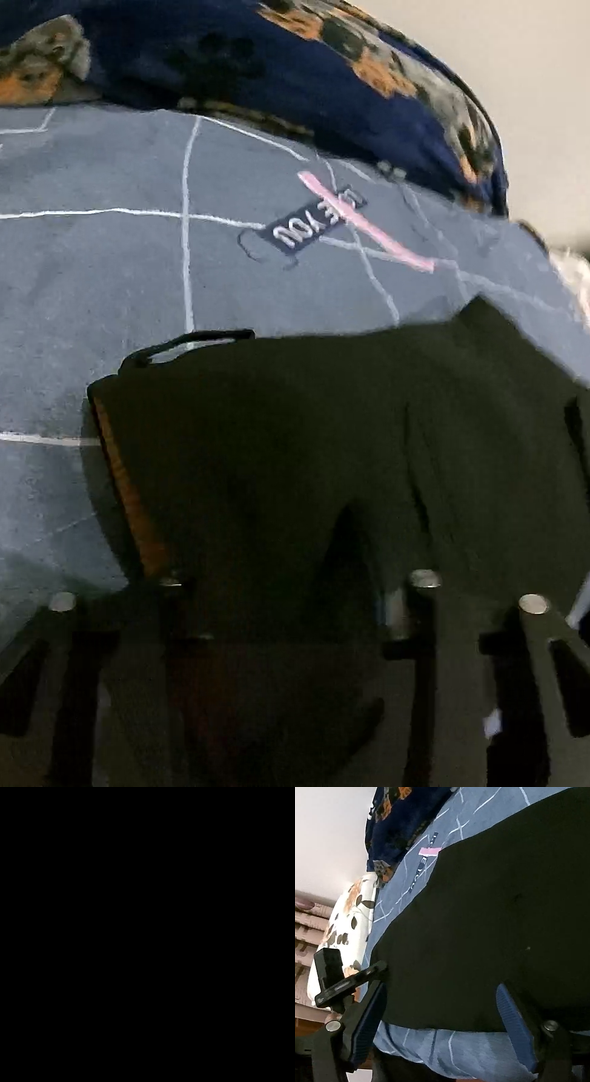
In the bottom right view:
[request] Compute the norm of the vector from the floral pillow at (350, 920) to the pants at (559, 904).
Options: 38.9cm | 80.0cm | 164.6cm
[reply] 80.0cm
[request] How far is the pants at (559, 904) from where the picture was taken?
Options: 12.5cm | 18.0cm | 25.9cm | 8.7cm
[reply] 12.5cm
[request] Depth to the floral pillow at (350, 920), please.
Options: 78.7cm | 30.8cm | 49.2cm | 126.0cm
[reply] 78.7cm
